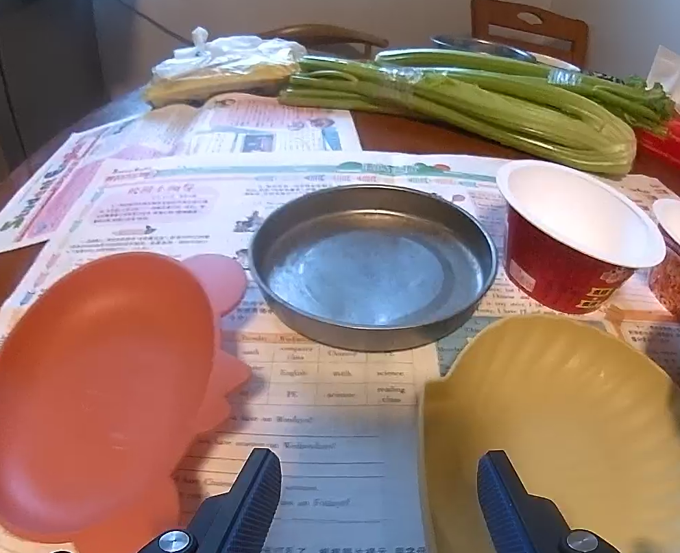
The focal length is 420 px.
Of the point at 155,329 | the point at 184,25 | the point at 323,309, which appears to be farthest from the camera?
the point at 184,25

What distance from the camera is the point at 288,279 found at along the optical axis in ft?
0.793

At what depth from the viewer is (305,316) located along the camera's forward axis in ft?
0.624

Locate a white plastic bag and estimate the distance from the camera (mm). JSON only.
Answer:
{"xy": [227, 53], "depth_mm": 511}

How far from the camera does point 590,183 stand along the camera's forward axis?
0.804 ft

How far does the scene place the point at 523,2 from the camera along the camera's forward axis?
1192mm

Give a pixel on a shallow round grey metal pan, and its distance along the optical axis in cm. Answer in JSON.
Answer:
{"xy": [373, 265], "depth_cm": 25.1}

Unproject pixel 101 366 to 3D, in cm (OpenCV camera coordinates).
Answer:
(-12.1, 4.0, 18.6)

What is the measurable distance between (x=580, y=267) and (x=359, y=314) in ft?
0.386

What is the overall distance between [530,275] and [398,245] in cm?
8.5

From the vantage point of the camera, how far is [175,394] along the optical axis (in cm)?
17.3

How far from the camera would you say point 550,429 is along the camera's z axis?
16.0 centimetres

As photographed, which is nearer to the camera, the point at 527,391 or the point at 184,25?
the point at 527,391

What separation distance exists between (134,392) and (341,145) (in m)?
0.290

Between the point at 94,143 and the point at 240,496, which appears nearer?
the point at 240,496

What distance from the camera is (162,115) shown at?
0.466m

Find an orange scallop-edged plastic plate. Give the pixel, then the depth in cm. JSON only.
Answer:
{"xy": [95, 394], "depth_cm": 17.5}

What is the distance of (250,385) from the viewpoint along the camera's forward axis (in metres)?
0.189

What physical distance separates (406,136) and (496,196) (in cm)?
13.3

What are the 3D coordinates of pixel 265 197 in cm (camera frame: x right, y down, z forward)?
(-5.6, -6.0, 31.3)
